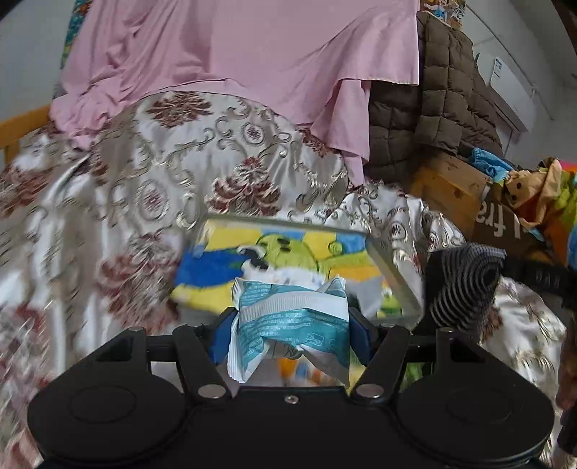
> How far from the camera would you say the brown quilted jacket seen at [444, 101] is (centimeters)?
around 58.7 cm
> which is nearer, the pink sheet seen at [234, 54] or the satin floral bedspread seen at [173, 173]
the satin floral bedspread
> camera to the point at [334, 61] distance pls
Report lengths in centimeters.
around 80.0 cm
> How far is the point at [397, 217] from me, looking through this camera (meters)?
around 0.591 m
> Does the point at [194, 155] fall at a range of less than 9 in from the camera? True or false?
false
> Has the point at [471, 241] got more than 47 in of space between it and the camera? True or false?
false
